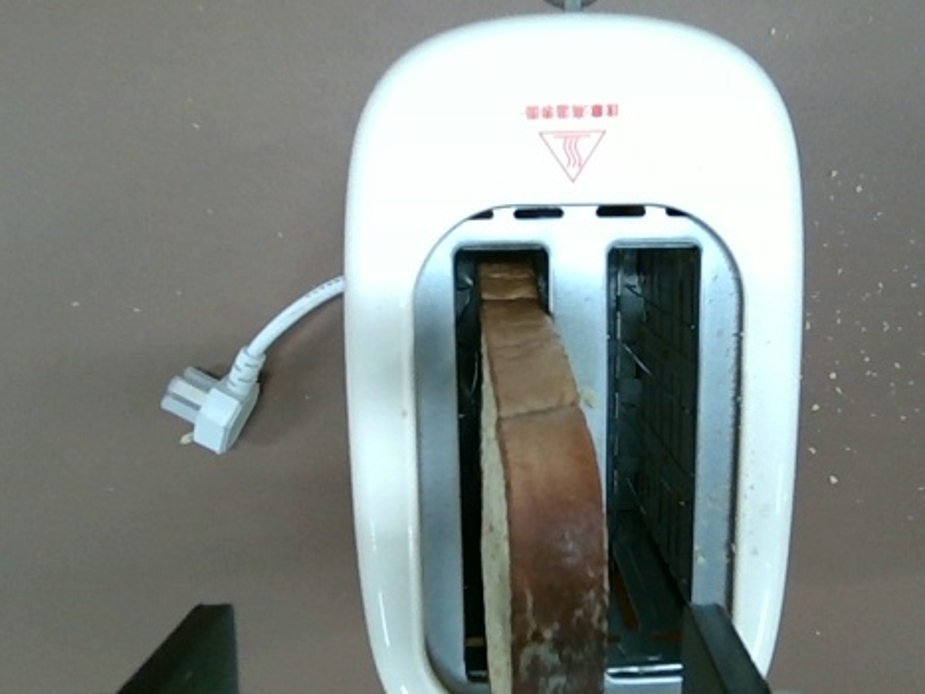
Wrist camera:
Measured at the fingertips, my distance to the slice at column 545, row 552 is 3.6 centimeters.
